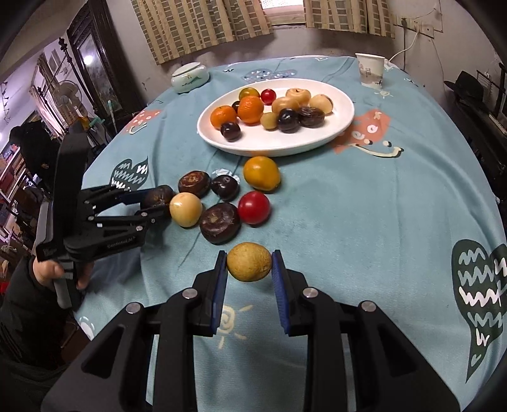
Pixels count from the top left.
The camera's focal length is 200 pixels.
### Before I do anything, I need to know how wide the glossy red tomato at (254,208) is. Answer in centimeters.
Side to side, the width of the glossy red tomato at (254,208) is about 3.2 cm.

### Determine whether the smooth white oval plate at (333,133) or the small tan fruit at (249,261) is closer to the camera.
Between the smooth white oval plate at (333,133) and the small tan fruit at (249,261), the one closer to the camera is the small tan fruit.

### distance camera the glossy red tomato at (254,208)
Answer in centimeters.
The glossy red tomato at (254,208) lies at roughly 18.1 cm from the camera.

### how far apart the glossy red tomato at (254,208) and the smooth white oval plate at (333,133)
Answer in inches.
Taking depth into account, the glossy red tomato at (254,208) and the smooth white oval plate at (333,133) are 5.1 in apart.

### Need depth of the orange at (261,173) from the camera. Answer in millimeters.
In camera coordinates, the orange at (261,173) has a depth of 199 mm.

